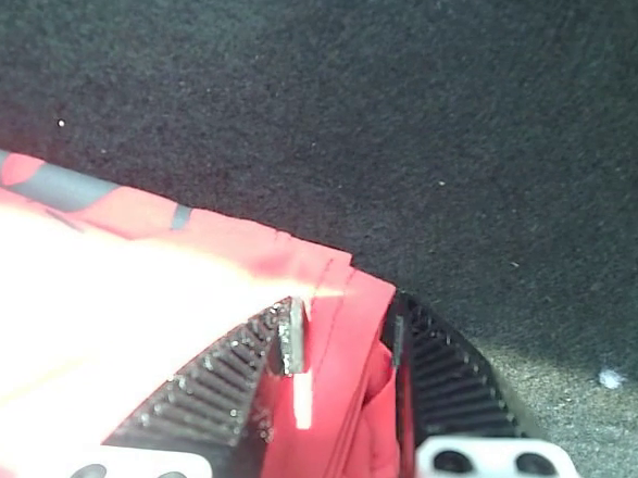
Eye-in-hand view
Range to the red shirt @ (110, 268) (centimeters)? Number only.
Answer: 13.8
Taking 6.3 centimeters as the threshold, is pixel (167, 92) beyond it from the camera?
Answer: Yep
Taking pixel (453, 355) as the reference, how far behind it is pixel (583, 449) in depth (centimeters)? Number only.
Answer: 6.3
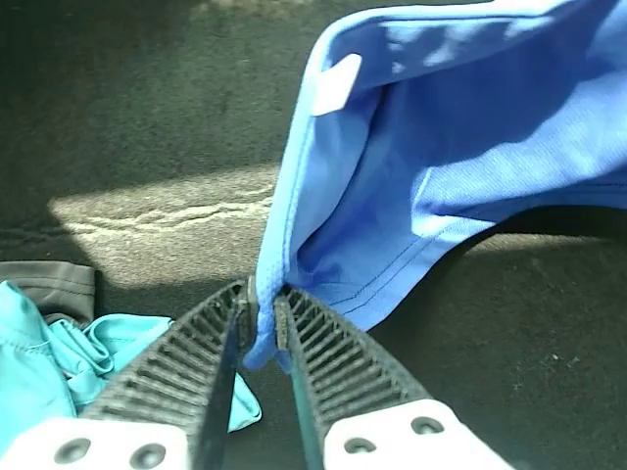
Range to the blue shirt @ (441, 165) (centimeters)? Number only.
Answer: 21.5
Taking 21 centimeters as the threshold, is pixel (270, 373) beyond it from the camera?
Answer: Yep
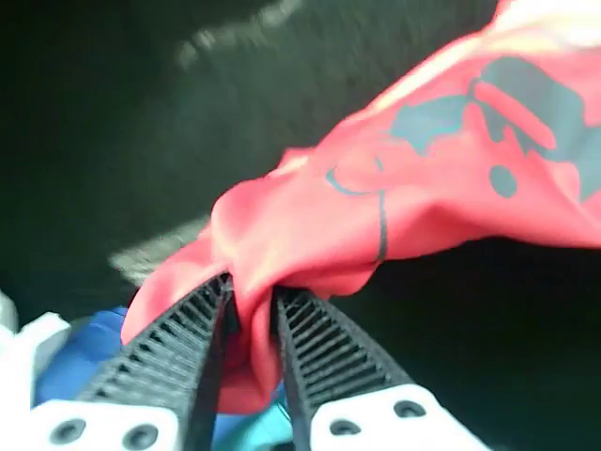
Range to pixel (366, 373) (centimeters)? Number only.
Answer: 8.9
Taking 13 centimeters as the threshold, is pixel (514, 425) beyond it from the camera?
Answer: Yep
